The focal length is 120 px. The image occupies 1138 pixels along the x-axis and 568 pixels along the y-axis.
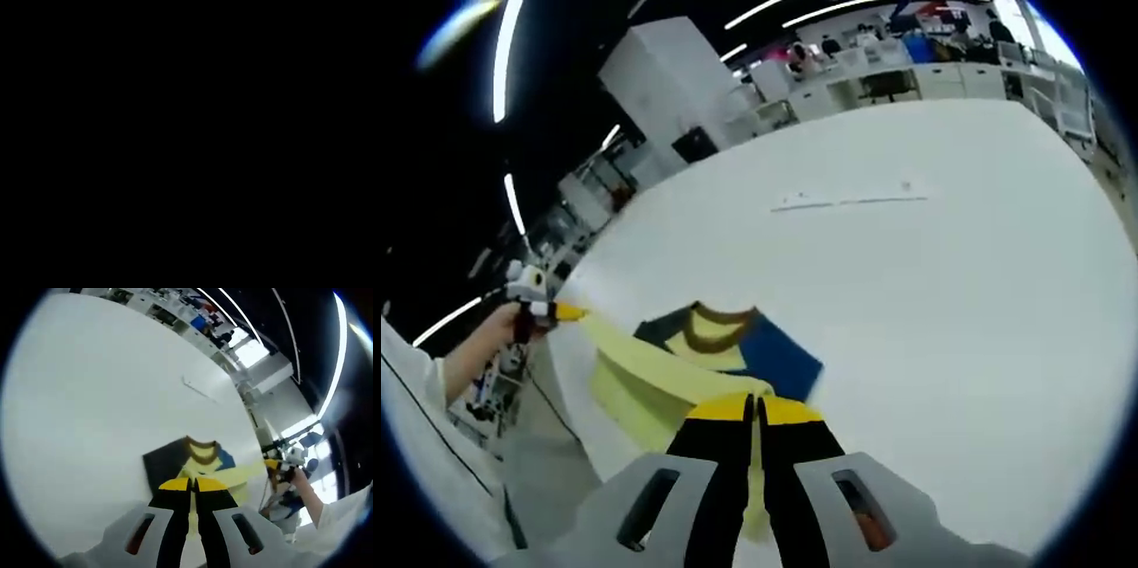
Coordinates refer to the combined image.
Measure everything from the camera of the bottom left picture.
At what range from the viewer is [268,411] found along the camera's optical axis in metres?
4.386

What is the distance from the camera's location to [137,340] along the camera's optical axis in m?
0.363

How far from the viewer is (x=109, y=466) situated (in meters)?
0.159

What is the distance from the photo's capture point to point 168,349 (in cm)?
50.4

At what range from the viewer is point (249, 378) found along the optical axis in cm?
226.6

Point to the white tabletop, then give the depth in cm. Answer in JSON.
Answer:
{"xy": [88, 405], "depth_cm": 16.6}

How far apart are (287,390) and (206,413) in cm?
539.0

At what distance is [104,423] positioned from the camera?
0.182 metres

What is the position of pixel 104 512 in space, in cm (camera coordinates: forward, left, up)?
(11.3, 13.0, -12.9)

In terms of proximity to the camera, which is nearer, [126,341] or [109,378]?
[109,378]

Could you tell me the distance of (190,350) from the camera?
74.0 centimetres

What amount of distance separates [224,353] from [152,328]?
2.749 meters

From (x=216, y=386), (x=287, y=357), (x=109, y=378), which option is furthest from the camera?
(x=287, y=357)

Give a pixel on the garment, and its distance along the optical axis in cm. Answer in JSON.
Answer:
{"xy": [175, 463], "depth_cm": 25.0}

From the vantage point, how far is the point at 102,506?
0.117 metres

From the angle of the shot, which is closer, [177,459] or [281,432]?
[177,459]

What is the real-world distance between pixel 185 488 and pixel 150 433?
178mm

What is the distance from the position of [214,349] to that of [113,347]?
237.7 centimetres

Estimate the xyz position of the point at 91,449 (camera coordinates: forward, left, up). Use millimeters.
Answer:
(146, 160, -40)
